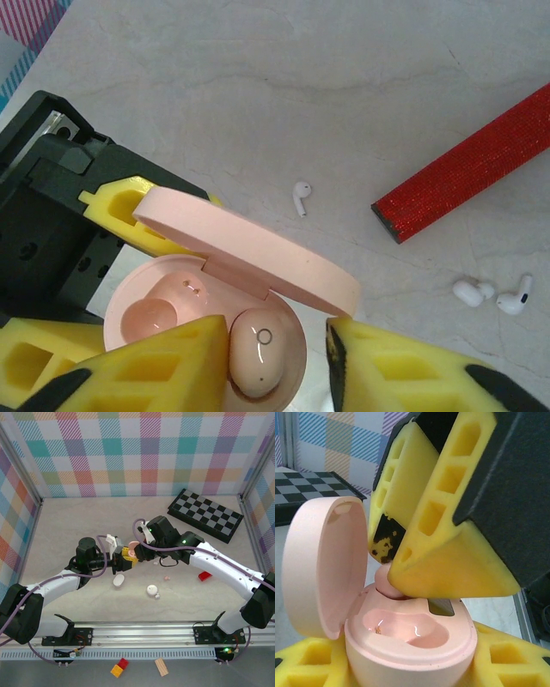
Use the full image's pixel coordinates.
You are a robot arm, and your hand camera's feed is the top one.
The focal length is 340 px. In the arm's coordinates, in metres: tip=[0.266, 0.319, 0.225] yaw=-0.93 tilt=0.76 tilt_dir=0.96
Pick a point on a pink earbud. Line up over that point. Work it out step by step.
Pink earbud: at (258, 348)
Going straight down, the gripper lands at: (276, 333)
Error right in the image ≈ -0.003 m
Error up in the image ≈ -0.003 m
Image right, in the arm's axes = (cos(yaw), sin(yaw)) = (cos(-0.93), sin(-0.93)) = (0.598, -0.802)
Image up, in the arm's axes = (-sin(yaw), cos(yaw)) = (0.802, 0.598)
Move = error right · image right + error up · image up = -0.003 · (0.598, -0.802) + (-0.003) · (0.802, 0.598) = (-0.004, 0.001) m
Goal = tip + move = (0.266, 0.319) + (-0.004, 0.001) = (0.262, 0.320) m
Distance to move = √((-0.004)² + 0.001²) = 0.004 m
Lined up to begin with (within 0.02 m)? 0.004 < 0.02, so yes
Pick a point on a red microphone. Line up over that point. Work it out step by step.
Red microphone: at (464, 176)
Going straight down, the gripper lands at: (276, 333)
Error right in the image ≈ 0.096 m
Error up in the image ≈ 0.094 m
Image right, in the arm's axes = (cos(yaw), sin(yaw)) = (cos(-0.93), sin(-0.93)) = (0.598, -0.802)
Image up, in the arm's axes = (-sin(yaw), cos(yaw)) = (0.802, 0.598)
Move = error right · image right + error up · image up = 0.096 · (0.598, -0.802) + 0.094 · (0.802, 0.598) = (0.133, -0.021) m
Goal = tip + move = (0.266, 0.319) + (0.133, -0.021) = (0.399, 0.298) m
Distance to move = √(0.133² + (-0.021)²) = 0.135 m
Lined up to begin with (within 0.02 m)? 0.135 ≥ 0.02, so no
